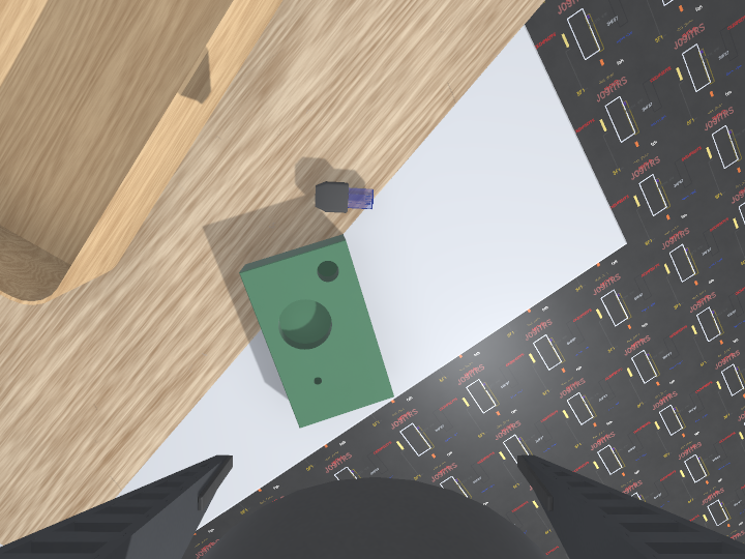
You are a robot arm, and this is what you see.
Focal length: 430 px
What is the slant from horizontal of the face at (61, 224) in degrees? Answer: 0
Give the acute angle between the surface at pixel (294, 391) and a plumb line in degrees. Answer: 90
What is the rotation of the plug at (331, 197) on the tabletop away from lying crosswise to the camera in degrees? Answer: 4
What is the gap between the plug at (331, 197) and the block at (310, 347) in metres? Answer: 0.014
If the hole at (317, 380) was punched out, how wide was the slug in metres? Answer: 0.005
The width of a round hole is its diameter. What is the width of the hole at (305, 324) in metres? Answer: 0.031
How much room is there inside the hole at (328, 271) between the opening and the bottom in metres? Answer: 0.013
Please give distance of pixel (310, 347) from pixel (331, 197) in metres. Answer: 0.090
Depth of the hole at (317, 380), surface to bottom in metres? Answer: 0.006
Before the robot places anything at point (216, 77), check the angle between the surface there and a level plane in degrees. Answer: 90
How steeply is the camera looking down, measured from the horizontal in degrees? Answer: 74
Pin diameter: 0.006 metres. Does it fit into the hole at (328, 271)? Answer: yes
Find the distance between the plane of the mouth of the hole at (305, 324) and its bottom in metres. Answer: 0.009
